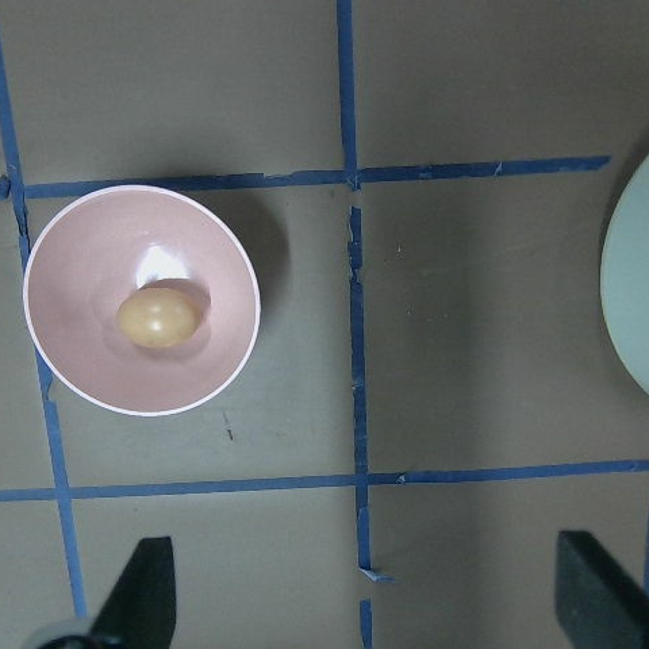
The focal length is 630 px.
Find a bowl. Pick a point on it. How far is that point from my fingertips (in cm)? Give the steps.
Where the fingertips would meet: at (360, 551), depth ≈ 16.0 cm
Bowl: at (80, 271), depth ≈ 43.3 cm
Ahead = object depth − fingertip depth = 43.3 − 16.0 = 27.3 cm
Right of the fingertips ≈ -17.4 cm
Down from the fingertips ≈ -9.5 cm
Distance = √(ahead² + right² + down²) = √(27.3² + (-17.4)² + (-9.5)²) = 33.7 cm
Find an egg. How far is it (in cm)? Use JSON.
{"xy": [157, 318], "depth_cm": 42.8}
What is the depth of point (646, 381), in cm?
44.0
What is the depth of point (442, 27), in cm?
42.2
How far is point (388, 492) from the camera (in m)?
0.50
